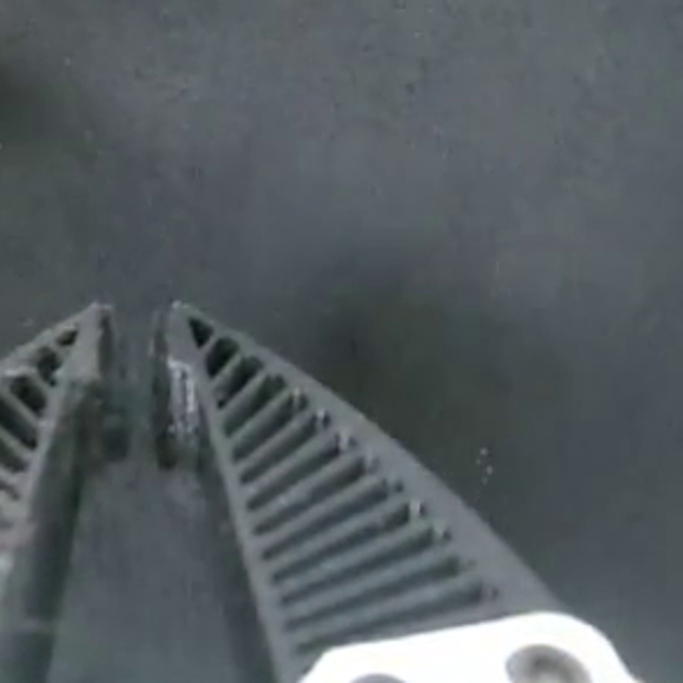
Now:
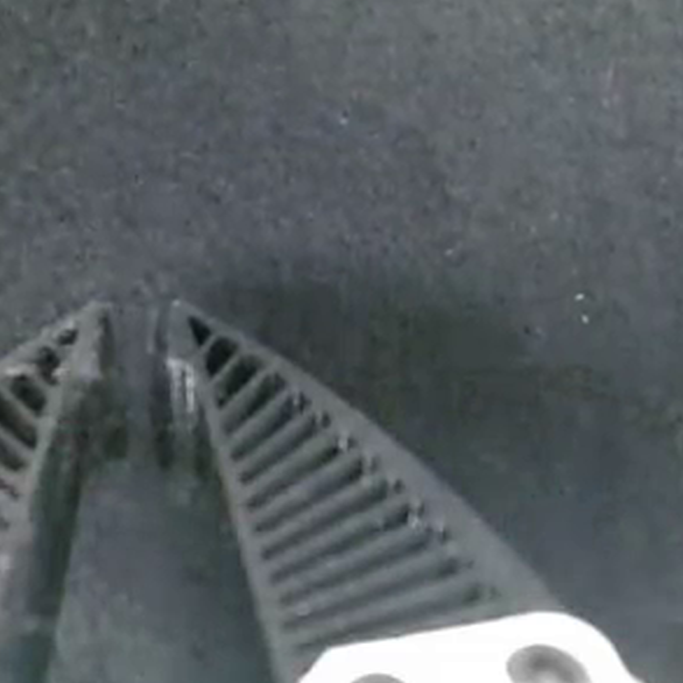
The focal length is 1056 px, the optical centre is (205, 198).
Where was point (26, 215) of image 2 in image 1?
hidden
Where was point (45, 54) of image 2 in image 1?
[24, 260]
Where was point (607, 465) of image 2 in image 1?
hidden
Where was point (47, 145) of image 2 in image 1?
[26, 337]
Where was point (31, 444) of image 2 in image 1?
on the gripper
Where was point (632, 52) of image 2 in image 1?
[509, 250]
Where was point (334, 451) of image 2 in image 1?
on the gripper
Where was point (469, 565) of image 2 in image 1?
on the gripper
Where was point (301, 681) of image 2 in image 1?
on the gripper
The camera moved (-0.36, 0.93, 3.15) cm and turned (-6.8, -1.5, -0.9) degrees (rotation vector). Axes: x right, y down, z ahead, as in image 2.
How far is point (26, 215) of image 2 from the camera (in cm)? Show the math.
Match in image 1: hidden, so can't triangulate
Depth ≈ 14.8 cm
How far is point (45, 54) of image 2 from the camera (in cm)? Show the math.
Match in image 1: (24, 260)
Lens distortion: small
Corrected for the turn = (24, 260) rotated by (6.8, 1.5, 0.9) degrees = (52, 132)
Parallax in y = 132 − 54 = 78 px
Pixels from centre = 132 − 198 = -66 px
Depth = (focal length × move down − pixels from centre × move ahead) / parallax = (1056 × 0.93 − (-66) × 3.15) / 78 = (982.08 − (-207.9)) / 78 = 1189.98 / 78 = 15.3 cm
